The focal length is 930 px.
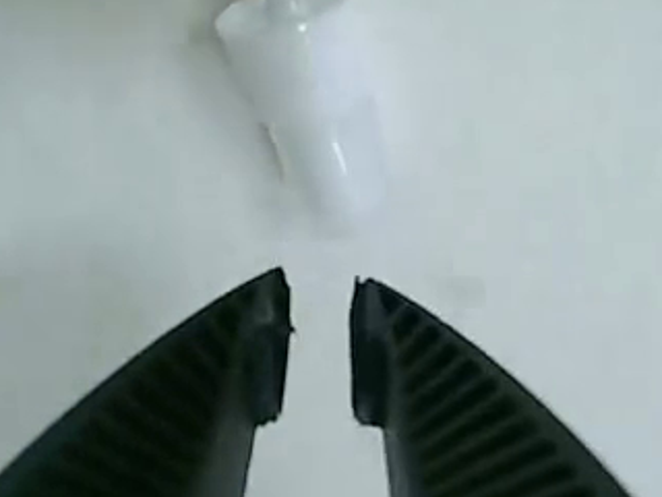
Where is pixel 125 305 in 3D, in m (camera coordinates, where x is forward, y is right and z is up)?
(0.188, -0.041, -0.011)

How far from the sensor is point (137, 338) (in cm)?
19.1

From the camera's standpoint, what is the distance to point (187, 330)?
0.121 metres

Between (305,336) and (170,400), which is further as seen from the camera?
(305,336)

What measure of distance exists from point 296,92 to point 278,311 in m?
0.055

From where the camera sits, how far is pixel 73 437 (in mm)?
102

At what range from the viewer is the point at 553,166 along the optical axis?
17.9 centimetres

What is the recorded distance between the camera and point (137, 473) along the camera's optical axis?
98 mm

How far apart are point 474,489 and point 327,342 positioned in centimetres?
10.0

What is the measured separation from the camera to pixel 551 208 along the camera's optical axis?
0.599 ft

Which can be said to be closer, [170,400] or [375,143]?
[170,400]

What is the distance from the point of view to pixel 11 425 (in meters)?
0.198

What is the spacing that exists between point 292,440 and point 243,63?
3.35 inches

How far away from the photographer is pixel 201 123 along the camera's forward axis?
17.1 cm

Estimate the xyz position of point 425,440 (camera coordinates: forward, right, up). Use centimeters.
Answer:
(10.4, 1.0, -2.1)

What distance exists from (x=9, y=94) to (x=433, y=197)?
0.262 ft

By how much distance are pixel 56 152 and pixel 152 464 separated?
0.089 metres

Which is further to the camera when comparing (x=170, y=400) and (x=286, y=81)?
(x=286, y=81)

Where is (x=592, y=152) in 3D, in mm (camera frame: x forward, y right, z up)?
(178, 51, 19)

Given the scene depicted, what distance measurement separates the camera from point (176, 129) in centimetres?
17.2

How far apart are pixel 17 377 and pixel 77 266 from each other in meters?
0.028
